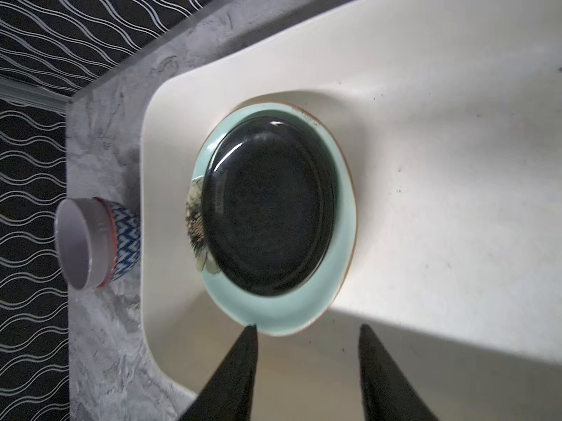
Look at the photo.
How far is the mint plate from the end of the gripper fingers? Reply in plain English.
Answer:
The mint plate is 119 mm away.
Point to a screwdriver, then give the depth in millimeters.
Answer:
I don't see any screwdriver in this image.
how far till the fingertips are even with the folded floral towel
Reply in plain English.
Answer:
I can't tell, because I don't see any folded floral towel.
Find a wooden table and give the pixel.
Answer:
This photo doesn't show any wooden table.
